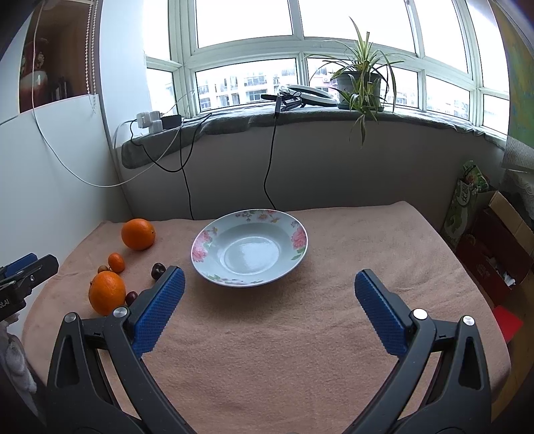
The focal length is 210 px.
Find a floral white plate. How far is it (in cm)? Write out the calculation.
Location: (251, 247)
Edges: (192, 262), (307, 234)
Apparent size = √((307 - 192)² + (262 - 234)²) = 118 px
Actual size ≈ 17.4 cm
Distance from the camera = focal length · actual size / apparent size = 210 · 17.4 / 118 = 31.0 cm
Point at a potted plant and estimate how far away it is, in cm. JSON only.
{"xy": [362, 72], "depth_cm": 35.5}
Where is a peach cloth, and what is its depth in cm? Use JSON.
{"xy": [288, 355], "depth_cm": 17.4}
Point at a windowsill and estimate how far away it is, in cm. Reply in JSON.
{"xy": [234, 119], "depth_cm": 46.7}
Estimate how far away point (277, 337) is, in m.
0.196
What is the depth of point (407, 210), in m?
0.374
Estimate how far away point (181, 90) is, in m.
1.019
